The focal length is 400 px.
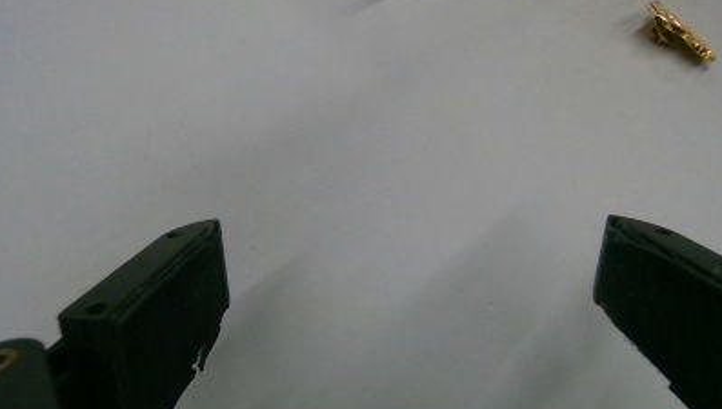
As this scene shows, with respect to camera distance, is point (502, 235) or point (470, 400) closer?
point (470, 400)

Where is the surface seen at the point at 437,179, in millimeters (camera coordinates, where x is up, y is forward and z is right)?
(9, 136, 26)

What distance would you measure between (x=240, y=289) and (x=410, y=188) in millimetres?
63

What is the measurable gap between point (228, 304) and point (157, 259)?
0.02 metres

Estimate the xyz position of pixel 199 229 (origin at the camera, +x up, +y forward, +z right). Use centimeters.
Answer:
(-0.5, 8.2, -3.3)

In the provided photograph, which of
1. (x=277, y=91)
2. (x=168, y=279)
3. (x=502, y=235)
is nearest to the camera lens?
(x=168, y=279)

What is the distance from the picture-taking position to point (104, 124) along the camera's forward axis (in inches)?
5.79

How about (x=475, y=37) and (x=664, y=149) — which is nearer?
(x=664, y=149)

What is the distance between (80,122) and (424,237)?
13.2cm

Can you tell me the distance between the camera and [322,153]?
141 millimetres

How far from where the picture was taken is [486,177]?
136mm

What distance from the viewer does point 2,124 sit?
0.482 ft

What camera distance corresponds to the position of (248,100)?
15.3 centimetres

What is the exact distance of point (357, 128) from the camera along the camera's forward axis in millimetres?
146

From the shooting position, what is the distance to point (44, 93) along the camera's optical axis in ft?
0.51

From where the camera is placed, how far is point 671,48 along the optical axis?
170mm

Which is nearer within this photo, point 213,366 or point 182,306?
point 182,306

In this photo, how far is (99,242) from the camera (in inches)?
4.87

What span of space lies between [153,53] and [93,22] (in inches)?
1.45

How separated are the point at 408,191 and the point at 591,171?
67 mm

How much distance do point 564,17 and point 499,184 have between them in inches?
4.05

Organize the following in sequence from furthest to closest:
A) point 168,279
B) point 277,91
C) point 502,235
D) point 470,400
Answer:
point 277,91, point 502,235, point 470,400, point 168,279

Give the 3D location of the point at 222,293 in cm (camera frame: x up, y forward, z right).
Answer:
(-2.0, 8.7, -3.0)
